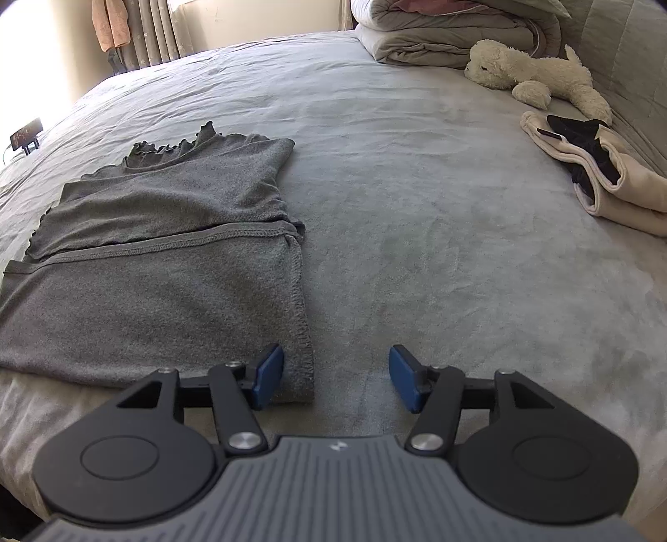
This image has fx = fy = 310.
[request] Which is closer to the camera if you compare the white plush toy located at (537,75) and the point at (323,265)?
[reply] Looks like the point at (323,265).
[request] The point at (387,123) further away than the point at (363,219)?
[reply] yes
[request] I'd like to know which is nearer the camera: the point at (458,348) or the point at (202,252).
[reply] Should be the point at (458,348).
